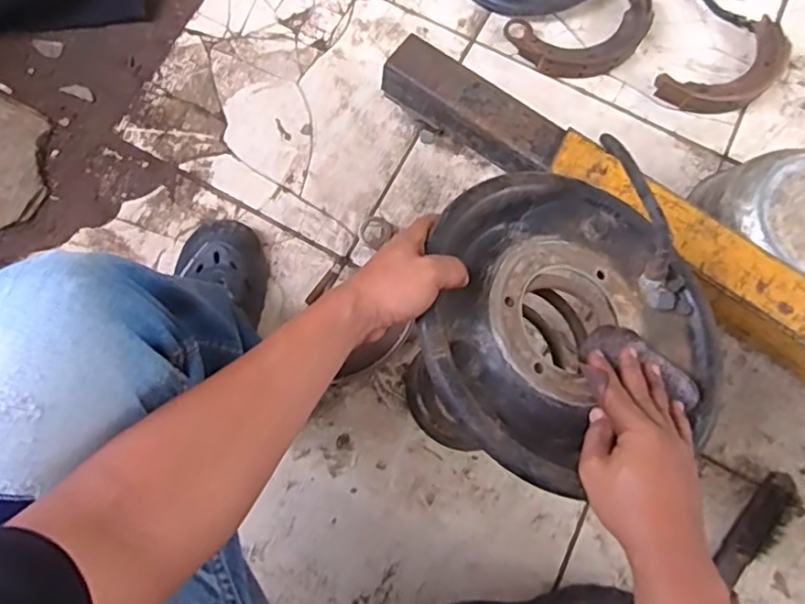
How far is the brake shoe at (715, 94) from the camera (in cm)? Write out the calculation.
Edge pixels: (658, 99), (782, 28)
True size parallel to the image plane ~ 21.5 cm
Size in the image = sqrt((782 - 658)**2 + (99 - 28)**2) = 143 px
Focal length ~ 630 px
Depth = focal length * true size / size in the image = 630 * 21.5 / 143 = 94.7 cm
